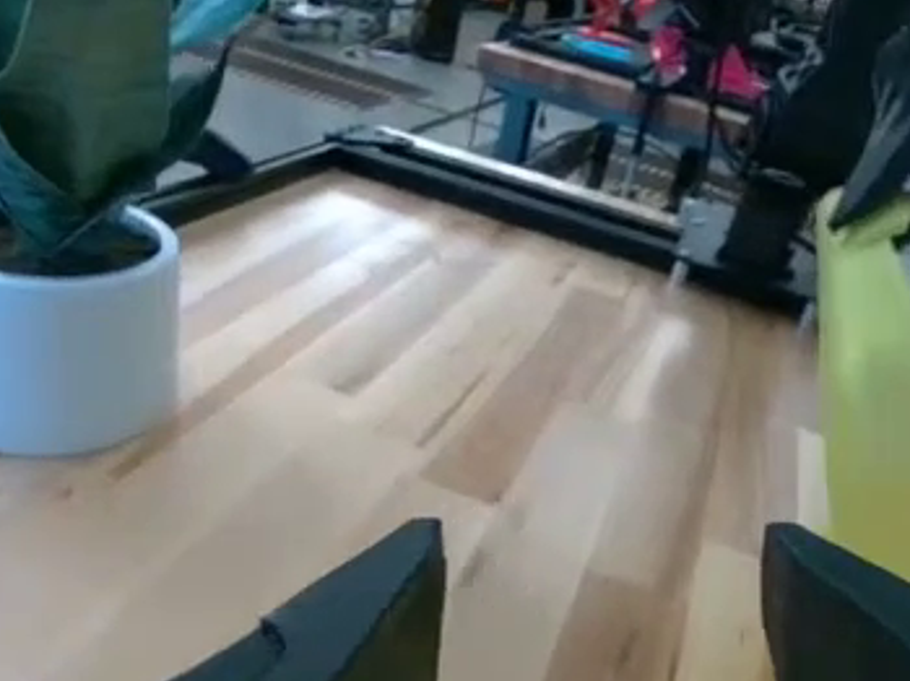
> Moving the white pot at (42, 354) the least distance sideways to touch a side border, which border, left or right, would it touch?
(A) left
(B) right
A
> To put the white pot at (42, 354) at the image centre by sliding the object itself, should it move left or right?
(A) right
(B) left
A
